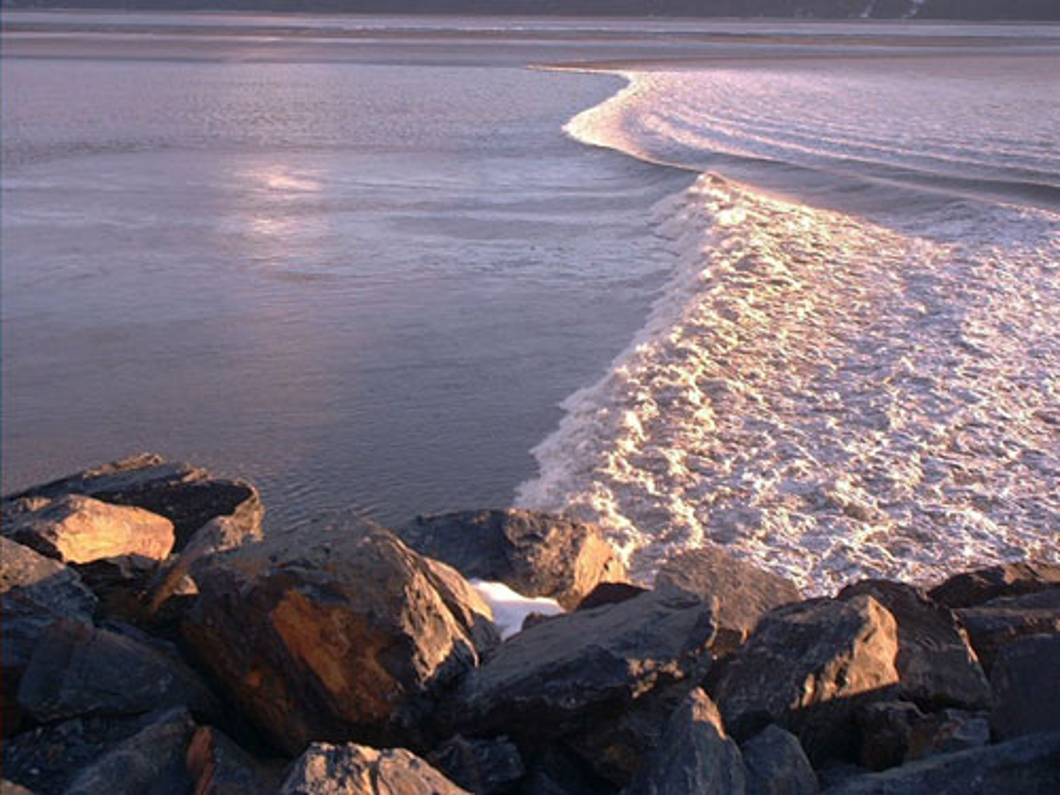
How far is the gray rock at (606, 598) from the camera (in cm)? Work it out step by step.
Edge pixels: (575, 606), (647, 591)
Real size ≈ 26.6 cm
Size in pixels = sqrt((647 - 575)^2 + (606 - 591)^2) = 74 px
Focal length ≈ 1160 px
Depth = focal length * real size / size in pixels = 1160 * 26.6 / 74 = 417.0 cm
